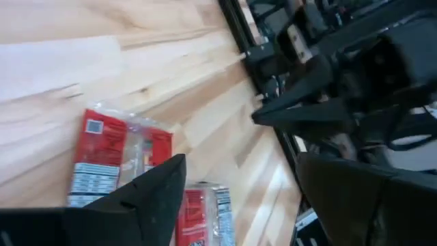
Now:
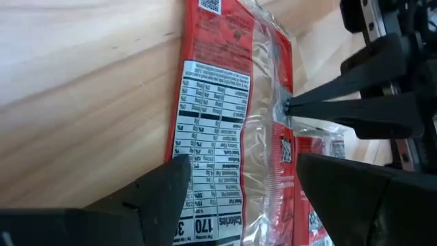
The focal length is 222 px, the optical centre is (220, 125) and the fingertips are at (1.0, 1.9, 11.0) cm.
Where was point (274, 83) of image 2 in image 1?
[142, 167]
